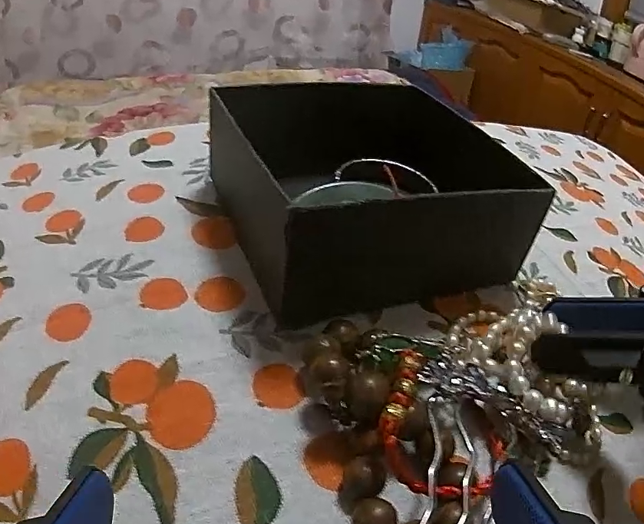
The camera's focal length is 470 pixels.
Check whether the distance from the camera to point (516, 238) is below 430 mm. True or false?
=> True.
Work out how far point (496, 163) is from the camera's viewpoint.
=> Somewhere near 227 mm.
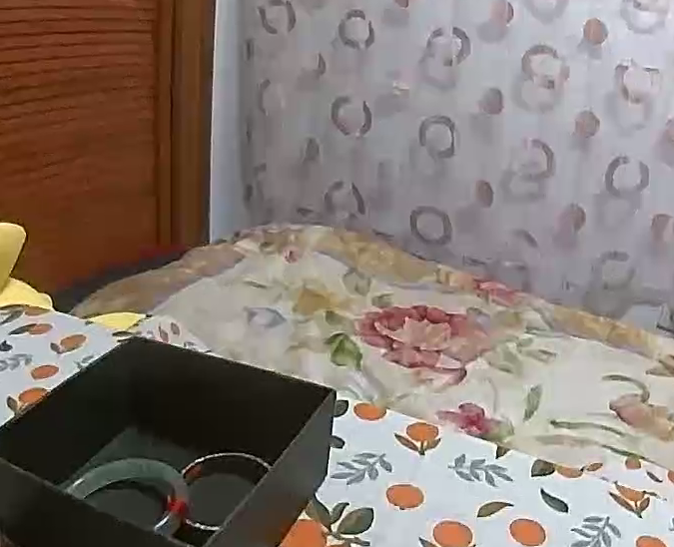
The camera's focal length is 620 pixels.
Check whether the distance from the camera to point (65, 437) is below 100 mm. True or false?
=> False.
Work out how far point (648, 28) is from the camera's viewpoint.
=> Somewhere near 1698 mm.
